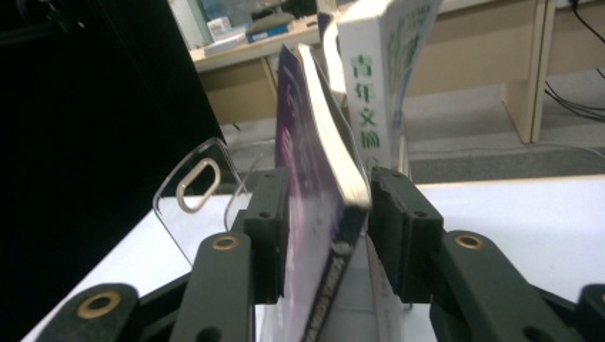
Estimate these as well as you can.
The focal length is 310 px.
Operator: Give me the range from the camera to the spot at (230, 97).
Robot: about 181.3 centimeters
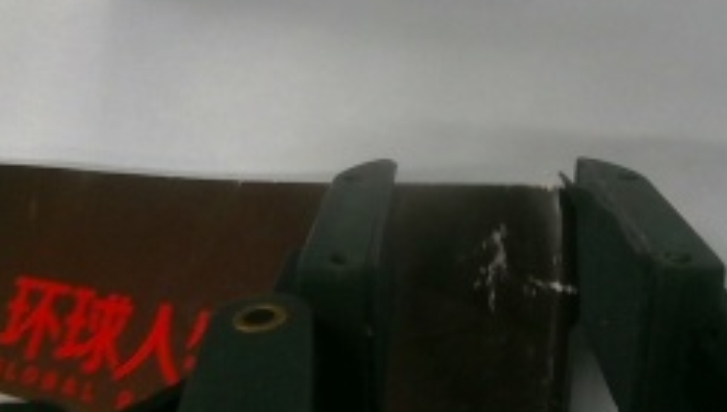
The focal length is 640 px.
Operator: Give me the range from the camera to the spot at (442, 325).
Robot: about 9.5 centimeters
